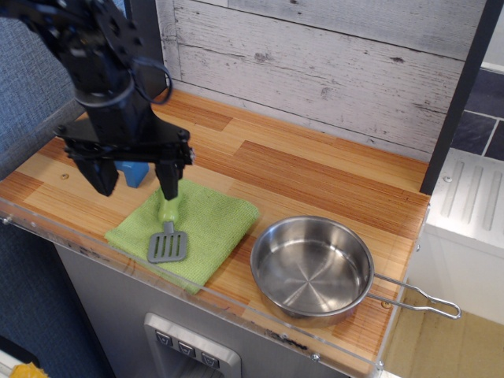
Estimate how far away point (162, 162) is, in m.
0.355
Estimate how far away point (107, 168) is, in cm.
39.6
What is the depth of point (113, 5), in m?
0.279
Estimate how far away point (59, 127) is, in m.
0.362
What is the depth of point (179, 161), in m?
0.365
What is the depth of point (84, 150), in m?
0.365
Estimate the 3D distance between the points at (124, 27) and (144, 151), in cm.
9.9
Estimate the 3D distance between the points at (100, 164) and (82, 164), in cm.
1.7
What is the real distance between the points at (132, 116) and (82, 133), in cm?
4.7
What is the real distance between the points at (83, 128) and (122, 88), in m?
0.064
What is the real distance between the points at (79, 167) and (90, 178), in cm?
1.4
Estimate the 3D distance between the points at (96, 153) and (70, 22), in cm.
13.8
